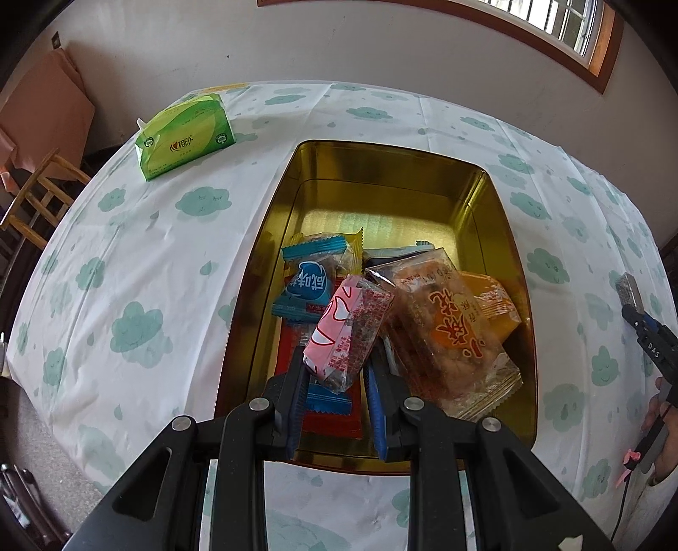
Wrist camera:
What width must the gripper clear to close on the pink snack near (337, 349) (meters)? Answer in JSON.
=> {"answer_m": 0.024}
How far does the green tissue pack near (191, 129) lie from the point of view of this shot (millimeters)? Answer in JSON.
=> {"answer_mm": 241}
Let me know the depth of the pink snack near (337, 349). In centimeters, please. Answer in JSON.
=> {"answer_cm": 10.2}
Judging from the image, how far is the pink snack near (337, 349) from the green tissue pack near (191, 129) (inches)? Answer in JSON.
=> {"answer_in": 12.5}
